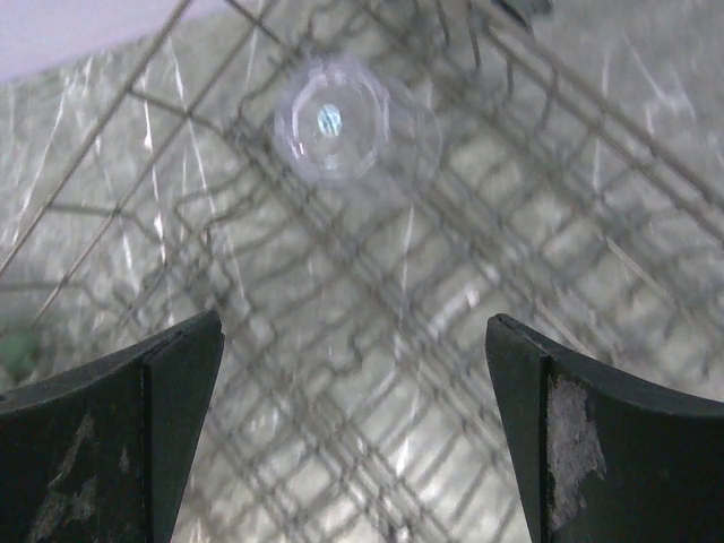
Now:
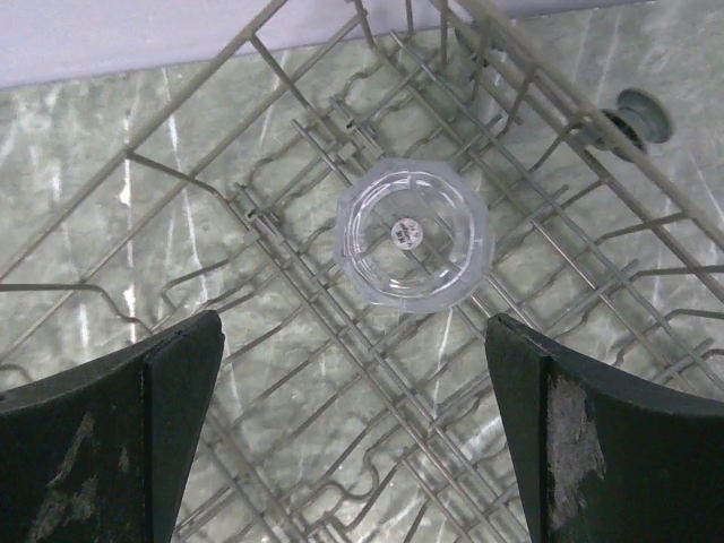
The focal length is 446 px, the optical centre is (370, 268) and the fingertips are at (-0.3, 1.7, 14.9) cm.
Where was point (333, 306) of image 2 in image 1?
[314, 215]
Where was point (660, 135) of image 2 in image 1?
[536, 8]
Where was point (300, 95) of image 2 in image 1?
[268, 32]
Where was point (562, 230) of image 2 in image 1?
[506, 125]
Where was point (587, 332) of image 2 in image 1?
[533, 212]
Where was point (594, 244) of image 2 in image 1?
[534, 134]
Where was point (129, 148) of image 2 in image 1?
[127, 88]
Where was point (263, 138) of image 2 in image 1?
[248, 78]
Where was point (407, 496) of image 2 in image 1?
[386, 370]
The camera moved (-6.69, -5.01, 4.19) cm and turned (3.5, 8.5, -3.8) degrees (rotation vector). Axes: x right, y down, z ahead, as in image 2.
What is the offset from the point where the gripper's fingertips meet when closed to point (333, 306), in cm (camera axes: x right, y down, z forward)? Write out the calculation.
Match in image 1: (314, 215)
Lens distortion: small
Without the rotation = (314, 215) rotated by (-3.5, -8.5, 3.8) degrees = (248, 235)
Disparity in x = 248 - 333 = -85 px
Pixels from centre = 248 - 370 = -122 px
Depth = (focal length × move right - pixels from centre × move ahead) / disparity = (446 × (-6.69) - (-122) × 4.19) / (-85) = (-2983.74 - (-511.18)) / (-85) = -2472.56 / (-85) = 29.1 cm
Right of the camera = (x - centre x) × depth / focal length = (333 - 370) × 29.1 / 446 = -2.4 cm
Down from the camera = (y - centre y) × depth / focal length = (306 - 268) × 29.1 / 446 = 2.5 cm
From the fingertips = (right, down, depth) - fingertips = (-2.4, 2.5, 29.1) - (-0.3, 1.7, 14.9) = (-2.1, 0.8, 14.2) cm
Is that point where the fingertips would close? no
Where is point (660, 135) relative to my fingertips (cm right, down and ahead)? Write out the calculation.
Match in image 1: (536, 8)
Lens distortion: small
Without the rotation = (536, 8) rotated by (-3.5, -8.5, 3.8) degrees = (475, 62)
Disparity in x = 475 - 660 = -185 px
Pixels from centre = 475 - 370 = 105 px
Depth = (focal length × move right - pixels from centre × move ahead) / disparity = (446 × (-6.69) - 105 × 4.19) / (-185) = (-2983.74 - 439.95) / (-185) = -3423.69 / (-185) = 18.5 cm
Right of the camera ≈ 12.2 cm
Down from the camera ≈ -5.6 cm
From the fingertips = (right, down, depth) - fingertips = (12.2, -5.6, 18.5) - (-0.3, 1.7, 14.9) = (12.5, -7.3, 3.6) cm
Is that point where the fingertips would close? no
